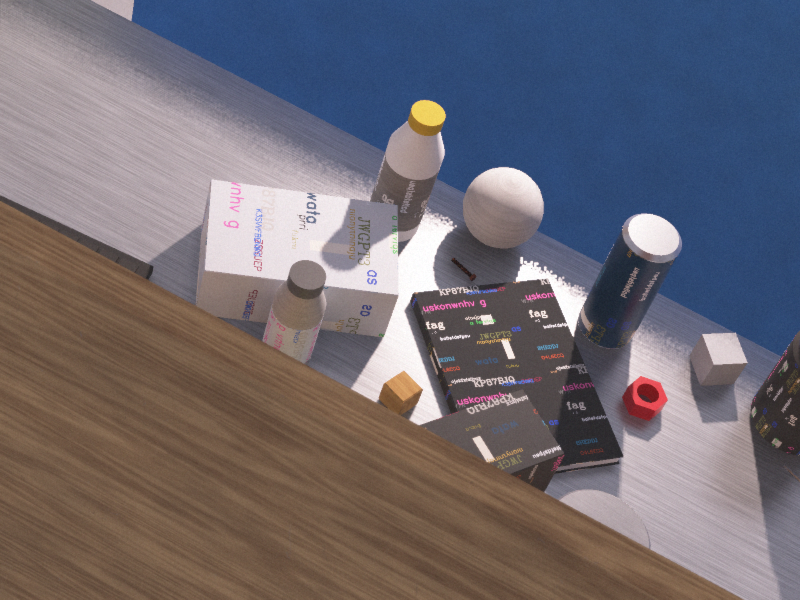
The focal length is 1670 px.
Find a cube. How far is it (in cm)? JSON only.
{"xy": [400, 393], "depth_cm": 139.7}
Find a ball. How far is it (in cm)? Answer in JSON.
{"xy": [503, 207], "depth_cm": 149.7}
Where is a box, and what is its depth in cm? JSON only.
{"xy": [288, 234], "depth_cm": 142.6}
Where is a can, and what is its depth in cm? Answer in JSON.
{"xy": [629, 280], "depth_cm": 143.0}
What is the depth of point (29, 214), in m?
1.438
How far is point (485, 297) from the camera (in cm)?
149.7
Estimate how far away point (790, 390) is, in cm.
142.7
